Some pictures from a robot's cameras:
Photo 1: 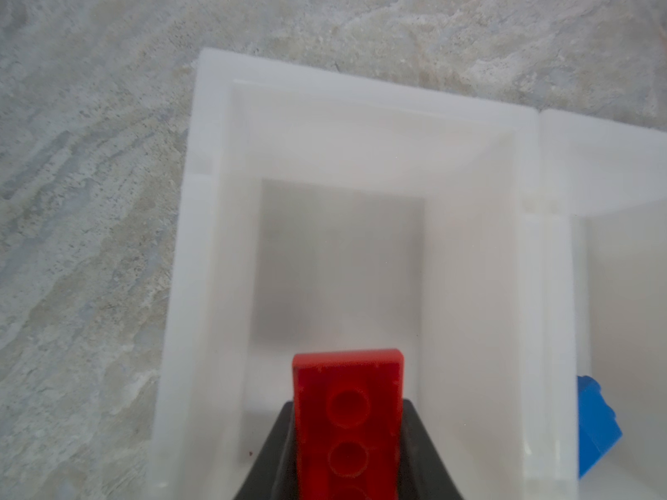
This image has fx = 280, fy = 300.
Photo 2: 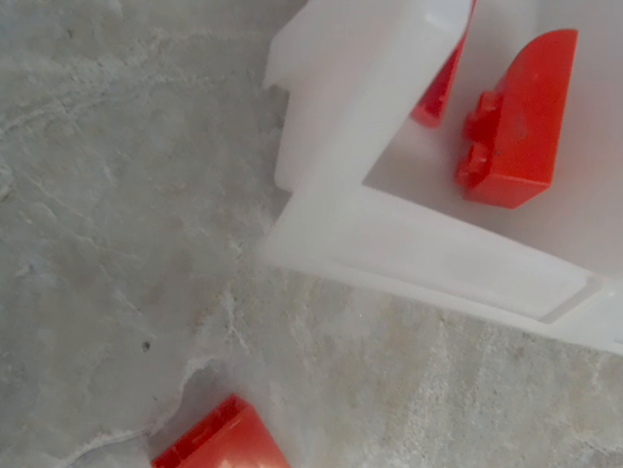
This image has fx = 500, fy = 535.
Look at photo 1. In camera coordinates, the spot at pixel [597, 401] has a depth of 0.139 m.
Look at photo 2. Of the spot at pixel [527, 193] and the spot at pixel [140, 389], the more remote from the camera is the spot at pixel [527, 193].
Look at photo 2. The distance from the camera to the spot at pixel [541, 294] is 0.158 m.
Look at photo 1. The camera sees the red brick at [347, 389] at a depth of 0.072 m.
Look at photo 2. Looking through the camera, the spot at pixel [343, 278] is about 0.135 m away.
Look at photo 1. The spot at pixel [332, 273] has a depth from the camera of 0.164 m.
